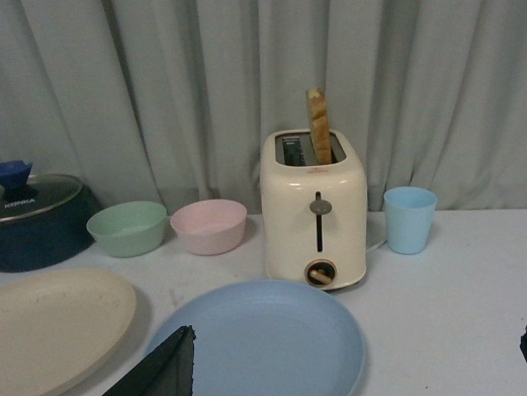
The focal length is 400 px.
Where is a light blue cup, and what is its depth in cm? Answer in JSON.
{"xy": [409, 219], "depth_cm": 57.2}
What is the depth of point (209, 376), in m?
0.410
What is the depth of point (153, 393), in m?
0.078
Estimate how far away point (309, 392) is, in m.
0.389
